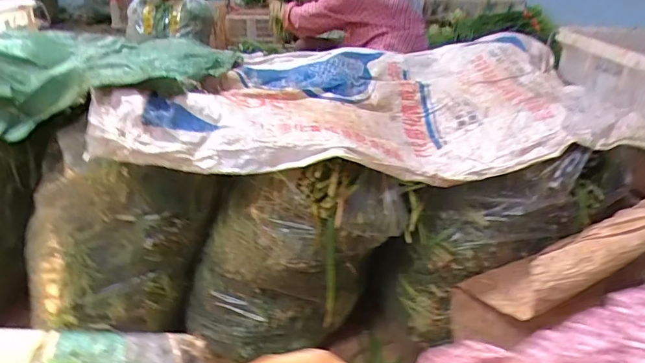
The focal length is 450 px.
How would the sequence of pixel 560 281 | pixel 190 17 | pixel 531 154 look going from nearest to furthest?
pixel 560 281 < pixel 531 154 < pixel 190 17

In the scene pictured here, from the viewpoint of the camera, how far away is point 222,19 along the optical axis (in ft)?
8.997

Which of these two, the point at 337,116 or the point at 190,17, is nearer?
the point at 337,116

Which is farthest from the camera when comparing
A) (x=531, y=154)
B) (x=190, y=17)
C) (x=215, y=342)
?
(x=190, y=17)

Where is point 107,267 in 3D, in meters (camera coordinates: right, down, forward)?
(-0.377, 0.151, 0.786)

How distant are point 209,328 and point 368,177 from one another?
0.446 meters

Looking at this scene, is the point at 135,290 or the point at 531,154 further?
the point at 135,290

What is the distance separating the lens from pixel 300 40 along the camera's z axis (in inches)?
74.26

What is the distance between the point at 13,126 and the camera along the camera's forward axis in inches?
30.48

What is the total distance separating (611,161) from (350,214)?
424mm

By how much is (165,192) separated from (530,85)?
2.267 ft

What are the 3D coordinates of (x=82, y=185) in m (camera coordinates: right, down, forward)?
(-0.402, 0.007, 0.752)

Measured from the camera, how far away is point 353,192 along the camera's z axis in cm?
71.2

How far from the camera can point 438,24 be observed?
93.33 inches

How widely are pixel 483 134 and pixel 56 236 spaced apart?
75.8cm

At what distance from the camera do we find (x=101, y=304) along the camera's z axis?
0.801m

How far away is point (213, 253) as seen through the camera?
840mm

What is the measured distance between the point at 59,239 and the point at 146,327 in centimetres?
22.7

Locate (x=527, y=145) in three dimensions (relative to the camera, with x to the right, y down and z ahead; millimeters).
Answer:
(318, -56, 693)

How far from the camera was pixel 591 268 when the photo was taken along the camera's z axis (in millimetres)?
612

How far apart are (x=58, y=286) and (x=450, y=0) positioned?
256.2 centimetres

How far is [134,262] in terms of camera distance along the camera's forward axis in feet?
2.633

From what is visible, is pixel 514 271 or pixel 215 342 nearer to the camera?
pixel 514 271
